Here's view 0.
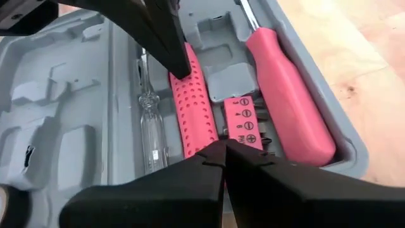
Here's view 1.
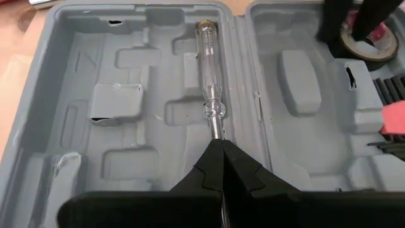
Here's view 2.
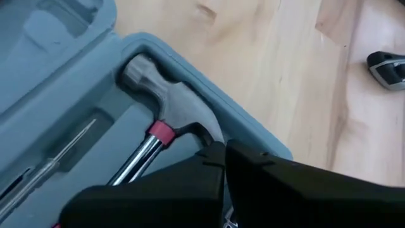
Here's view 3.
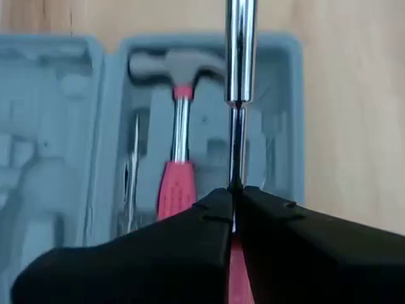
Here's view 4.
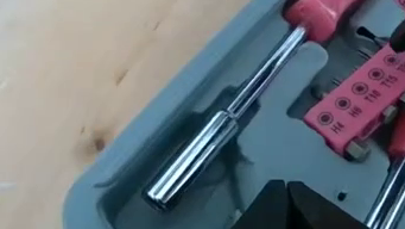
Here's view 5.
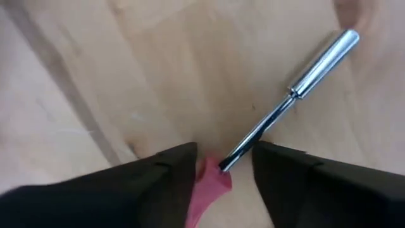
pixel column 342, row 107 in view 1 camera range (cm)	13.2
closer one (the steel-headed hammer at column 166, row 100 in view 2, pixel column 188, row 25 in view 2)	steel-headed hammer at column 166, row 100 in view 2
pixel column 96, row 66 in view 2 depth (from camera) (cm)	10.8
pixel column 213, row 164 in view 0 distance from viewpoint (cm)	6.3
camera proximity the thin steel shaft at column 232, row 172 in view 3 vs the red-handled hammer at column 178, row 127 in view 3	thin steel shaft
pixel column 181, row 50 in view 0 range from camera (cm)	13.9
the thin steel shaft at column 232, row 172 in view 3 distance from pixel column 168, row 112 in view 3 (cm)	9.4
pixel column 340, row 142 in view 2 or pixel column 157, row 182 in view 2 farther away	pixel column 340, row 142 in view 2
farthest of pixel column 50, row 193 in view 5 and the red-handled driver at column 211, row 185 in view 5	red-handled driver at column 211, row 185 in view 5
